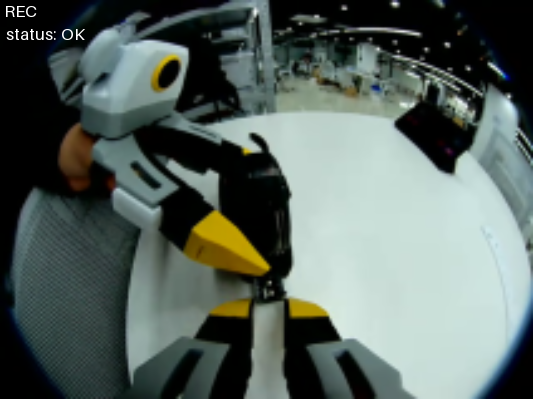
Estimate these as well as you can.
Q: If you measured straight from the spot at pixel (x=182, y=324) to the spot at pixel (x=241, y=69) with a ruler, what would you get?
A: 118.6 centimeters
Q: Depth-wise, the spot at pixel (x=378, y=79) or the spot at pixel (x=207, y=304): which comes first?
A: the spot at pixel (x=207, y=304)
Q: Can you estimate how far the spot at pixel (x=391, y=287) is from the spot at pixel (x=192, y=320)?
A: 18.7 centimeters
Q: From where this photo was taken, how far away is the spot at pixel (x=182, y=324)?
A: 12.1 centimeters
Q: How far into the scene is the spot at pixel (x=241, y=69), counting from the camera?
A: 80.5 centimeters
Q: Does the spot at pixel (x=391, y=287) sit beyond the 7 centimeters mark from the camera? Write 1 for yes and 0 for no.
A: 1
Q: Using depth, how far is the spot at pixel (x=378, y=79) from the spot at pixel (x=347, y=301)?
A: 479.0 centimeters
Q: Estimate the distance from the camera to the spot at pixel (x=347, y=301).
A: 12.9 centimeters
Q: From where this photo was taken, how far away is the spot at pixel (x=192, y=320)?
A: 12.4 centimeters
